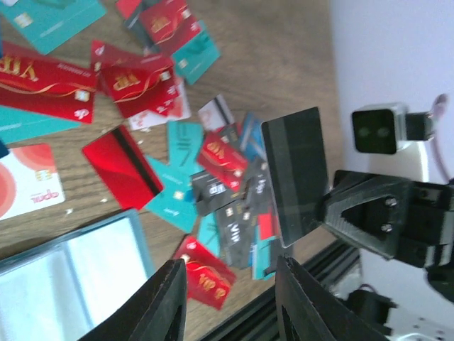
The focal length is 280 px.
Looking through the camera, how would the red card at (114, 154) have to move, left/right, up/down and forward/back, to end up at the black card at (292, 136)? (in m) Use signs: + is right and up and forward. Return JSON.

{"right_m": 0.159, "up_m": 0.004, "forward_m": -0.111}

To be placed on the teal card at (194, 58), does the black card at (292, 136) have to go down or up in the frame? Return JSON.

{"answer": "up"}

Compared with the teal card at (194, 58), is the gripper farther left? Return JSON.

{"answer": false}

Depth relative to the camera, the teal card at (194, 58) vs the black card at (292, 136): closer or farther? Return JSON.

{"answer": "farther"}

